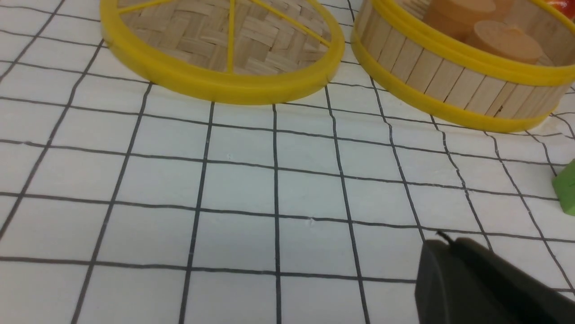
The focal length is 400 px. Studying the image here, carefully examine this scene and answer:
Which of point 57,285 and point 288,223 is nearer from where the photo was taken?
point 57,285

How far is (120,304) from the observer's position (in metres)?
0.195

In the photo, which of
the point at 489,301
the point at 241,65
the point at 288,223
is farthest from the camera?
the point at 241,65

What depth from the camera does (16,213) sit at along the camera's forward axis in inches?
8.55

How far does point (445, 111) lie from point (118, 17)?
0.941 ft

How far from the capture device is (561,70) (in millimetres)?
345

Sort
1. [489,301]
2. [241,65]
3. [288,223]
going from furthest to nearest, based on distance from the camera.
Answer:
[241,65]
[288,223]
[489,301]

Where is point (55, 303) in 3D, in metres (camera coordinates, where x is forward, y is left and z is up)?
(0.189, 0.109, -0.064)

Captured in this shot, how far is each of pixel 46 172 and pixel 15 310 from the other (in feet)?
0.278

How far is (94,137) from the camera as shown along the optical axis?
265mm

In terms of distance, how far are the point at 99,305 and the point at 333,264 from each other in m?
0.123

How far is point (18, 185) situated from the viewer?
0.752ft

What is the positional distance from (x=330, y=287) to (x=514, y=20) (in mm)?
380

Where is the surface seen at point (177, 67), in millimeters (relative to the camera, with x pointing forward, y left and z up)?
(308, 85, 75)

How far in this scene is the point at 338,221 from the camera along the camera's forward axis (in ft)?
0.847

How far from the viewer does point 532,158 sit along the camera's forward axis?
352 millimetres

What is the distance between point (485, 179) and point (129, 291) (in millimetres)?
265

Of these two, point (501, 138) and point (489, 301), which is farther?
point (501, 138)

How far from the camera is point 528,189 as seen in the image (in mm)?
321

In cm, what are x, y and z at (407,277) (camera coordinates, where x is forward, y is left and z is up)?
(24.0, -7.0, -6.5)

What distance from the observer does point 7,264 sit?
19.7 cm

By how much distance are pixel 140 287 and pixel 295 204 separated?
103 mm

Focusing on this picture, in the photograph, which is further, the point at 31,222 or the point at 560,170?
the point at 560,170
